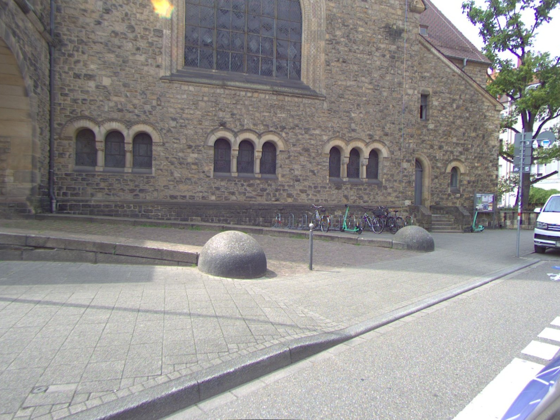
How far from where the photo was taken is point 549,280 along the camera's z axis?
24.1ft

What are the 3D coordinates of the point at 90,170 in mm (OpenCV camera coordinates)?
(-7243, -1463, 12938)

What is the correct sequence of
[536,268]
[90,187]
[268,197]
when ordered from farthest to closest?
[268,197], [90,187], [536,268]

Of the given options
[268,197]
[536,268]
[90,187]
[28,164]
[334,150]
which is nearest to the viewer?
[536,268]

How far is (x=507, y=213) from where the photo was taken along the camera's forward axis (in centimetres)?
2053

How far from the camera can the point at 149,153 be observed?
13.9 m

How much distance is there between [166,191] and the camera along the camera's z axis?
1379cm

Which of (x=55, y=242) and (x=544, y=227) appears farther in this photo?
(x=544, y=227)

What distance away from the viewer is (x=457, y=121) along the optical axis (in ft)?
63.7

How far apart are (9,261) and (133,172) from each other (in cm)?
774

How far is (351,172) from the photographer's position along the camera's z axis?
1680cm

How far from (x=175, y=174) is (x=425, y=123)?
13.2m

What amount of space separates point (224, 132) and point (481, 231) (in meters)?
13.0

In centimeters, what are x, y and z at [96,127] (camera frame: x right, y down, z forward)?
(-702, -302, 1294)

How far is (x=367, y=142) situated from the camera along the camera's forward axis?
16532mm

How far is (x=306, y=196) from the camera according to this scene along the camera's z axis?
15670mm

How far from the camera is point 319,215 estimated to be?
585 inches

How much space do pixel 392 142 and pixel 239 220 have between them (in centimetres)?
827

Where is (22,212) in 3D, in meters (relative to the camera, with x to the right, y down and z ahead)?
(-8.22, 0.08, 10.73)

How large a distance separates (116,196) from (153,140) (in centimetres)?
254

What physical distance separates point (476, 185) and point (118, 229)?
18.7 m

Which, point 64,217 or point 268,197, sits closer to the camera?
point 64,217

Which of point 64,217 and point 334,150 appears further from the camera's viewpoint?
point 334,150
